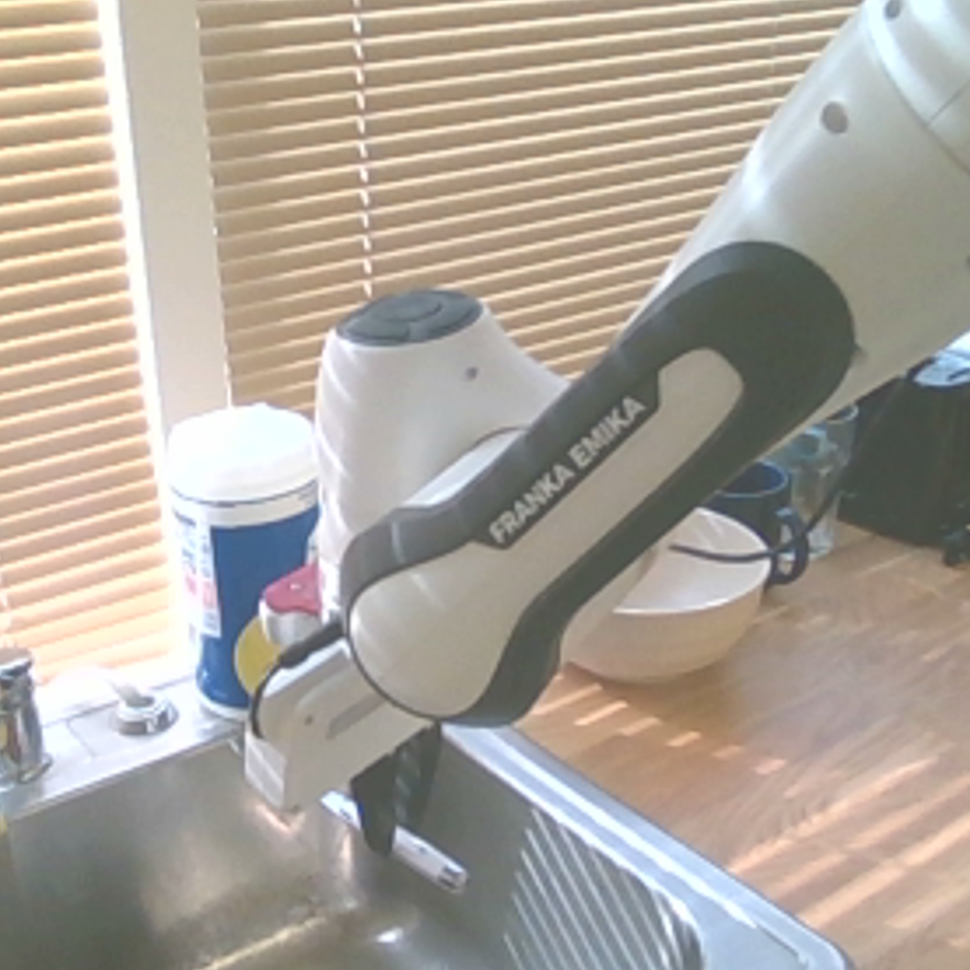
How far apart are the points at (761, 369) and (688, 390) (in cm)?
2.6
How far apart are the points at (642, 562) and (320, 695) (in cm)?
17.8
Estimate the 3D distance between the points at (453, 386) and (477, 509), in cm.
11.3
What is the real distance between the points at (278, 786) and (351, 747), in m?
0.05
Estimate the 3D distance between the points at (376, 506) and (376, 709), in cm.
13.2
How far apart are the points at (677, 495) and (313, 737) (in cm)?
28.5
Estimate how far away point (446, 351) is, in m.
0.61
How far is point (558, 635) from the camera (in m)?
0.53
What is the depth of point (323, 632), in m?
0.70
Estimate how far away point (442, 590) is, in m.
0.54
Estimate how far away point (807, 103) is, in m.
0.45
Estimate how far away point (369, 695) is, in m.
0.72
